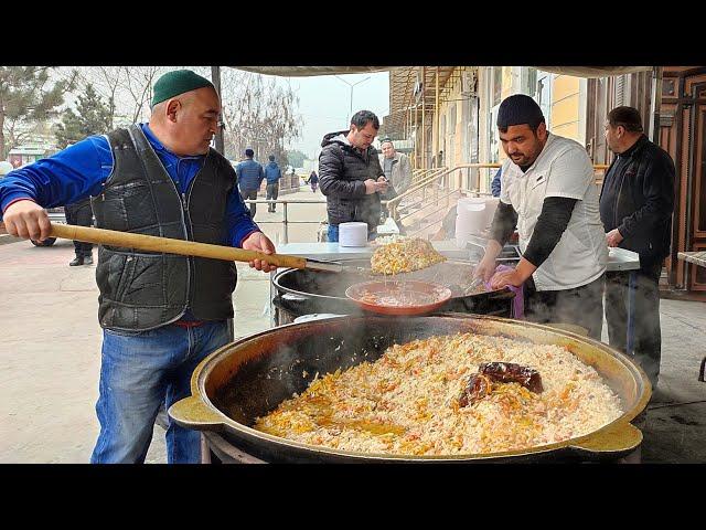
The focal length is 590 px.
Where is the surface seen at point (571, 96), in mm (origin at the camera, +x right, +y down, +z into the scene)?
(3384, -2600, 9195)

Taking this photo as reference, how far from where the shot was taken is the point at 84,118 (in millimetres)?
24406

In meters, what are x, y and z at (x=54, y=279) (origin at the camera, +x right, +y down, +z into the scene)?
(-5.45, 0.27, 10.87)

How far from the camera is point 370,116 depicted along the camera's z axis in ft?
19.3

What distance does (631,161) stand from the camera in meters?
5.29

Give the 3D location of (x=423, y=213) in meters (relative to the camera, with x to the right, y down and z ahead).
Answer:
(1.77, -1.30, 15.06)

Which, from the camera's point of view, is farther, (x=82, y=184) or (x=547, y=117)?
(x=547, y=117)

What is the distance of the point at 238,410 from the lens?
91.6 inches

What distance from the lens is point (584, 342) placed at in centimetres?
239

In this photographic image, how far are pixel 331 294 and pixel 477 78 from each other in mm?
14562

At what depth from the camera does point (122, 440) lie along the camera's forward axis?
2617 mm

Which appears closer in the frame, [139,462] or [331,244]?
[139,462]

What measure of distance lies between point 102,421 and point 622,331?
4272mm

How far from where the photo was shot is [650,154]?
16.9ft

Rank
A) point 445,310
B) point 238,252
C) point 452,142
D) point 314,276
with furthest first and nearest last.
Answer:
point 452,142
point 314,276
point 445,310
point 238,252

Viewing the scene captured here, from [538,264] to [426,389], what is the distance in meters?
1.20

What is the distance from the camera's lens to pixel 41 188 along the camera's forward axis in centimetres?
237

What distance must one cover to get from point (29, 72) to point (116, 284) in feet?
55.7

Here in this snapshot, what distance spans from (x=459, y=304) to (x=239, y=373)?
1184 mm

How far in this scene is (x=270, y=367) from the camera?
252cm

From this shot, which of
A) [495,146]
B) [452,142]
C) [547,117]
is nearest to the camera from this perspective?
[547,117]

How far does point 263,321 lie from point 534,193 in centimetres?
439
